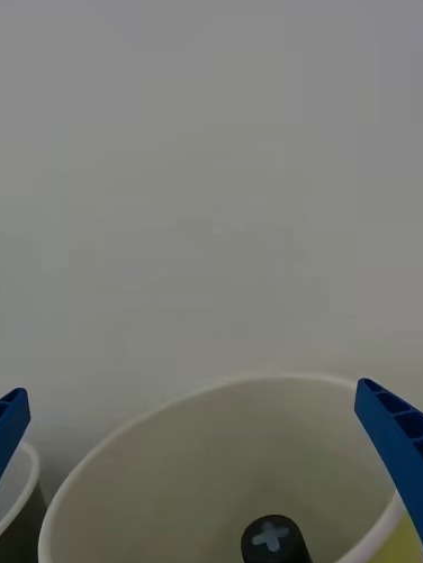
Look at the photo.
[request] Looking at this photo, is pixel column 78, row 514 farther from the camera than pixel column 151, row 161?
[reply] Nope
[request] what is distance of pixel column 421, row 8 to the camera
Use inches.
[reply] 11.0in
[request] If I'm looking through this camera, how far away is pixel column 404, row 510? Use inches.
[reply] 7.3in
